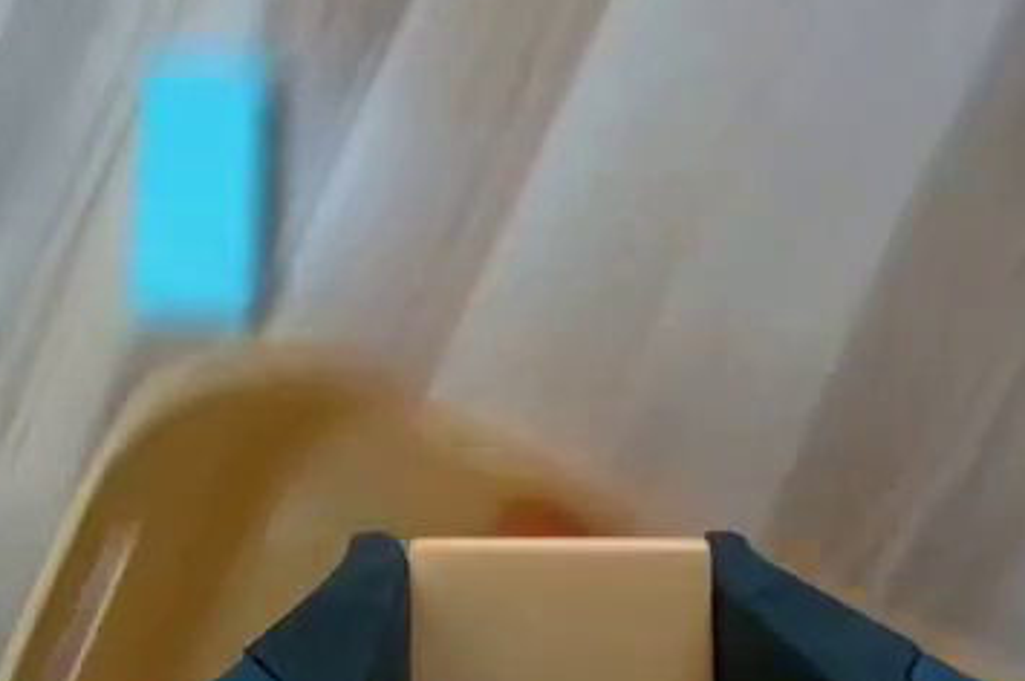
Must the blue block located at column 200, row 186 go left or right to be in the horizontal centre of the picture?
Options: right | left
right

For grasp planning: is the width of the blue block located at column 200, row 186 less than 2 cm?
Options: No | Yes
No

